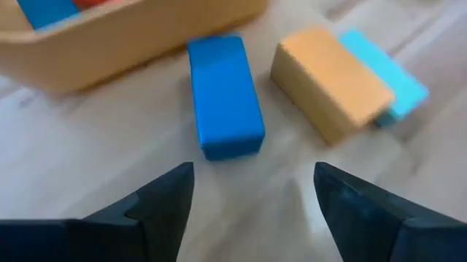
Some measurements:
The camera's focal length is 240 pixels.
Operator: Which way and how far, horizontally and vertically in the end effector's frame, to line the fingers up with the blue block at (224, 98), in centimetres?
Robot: 1.5 cm to the left and 3.2 cm up.
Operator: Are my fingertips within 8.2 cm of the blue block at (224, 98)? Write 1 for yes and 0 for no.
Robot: 1
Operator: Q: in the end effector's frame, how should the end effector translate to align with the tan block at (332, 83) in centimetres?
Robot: 3.8 cm to the right and 3.9 cm up.
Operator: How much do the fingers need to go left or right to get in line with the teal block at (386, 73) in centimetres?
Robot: 7.7 cm to the right.
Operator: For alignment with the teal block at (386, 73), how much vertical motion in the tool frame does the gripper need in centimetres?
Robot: 4.2 cm up.
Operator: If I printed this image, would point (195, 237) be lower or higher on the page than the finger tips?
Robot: Lower.
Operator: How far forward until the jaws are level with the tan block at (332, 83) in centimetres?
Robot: 2.1 cm.
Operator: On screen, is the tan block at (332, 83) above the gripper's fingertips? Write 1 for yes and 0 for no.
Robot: 1.
